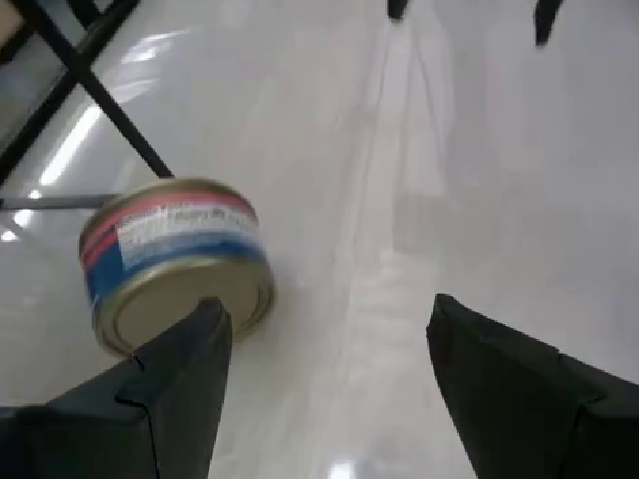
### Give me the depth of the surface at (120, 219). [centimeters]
Looks like 17.1 cm.

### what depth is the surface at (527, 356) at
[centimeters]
That's 7.5 cm.

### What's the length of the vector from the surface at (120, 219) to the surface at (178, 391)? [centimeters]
Roughly 12.2 cm in a straight line.

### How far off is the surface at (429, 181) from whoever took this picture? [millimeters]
Looks like 255 mm.

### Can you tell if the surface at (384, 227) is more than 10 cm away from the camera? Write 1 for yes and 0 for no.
1

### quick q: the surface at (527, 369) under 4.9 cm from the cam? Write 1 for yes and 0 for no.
0

